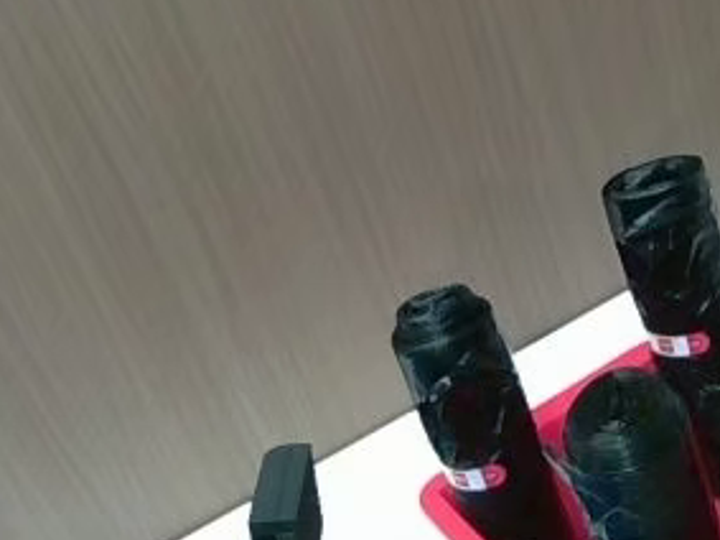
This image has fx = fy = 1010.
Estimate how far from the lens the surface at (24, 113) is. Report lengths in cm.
51.6cm

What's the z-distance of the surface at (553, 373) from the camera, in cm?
62.6cm

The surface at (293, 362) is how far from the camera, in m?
0.609m

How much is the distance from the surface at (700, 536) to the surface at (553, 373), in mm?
326mm

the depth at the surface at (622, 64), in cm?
62.2cm

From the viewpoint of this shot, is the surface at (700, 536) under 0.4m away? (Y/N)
Y

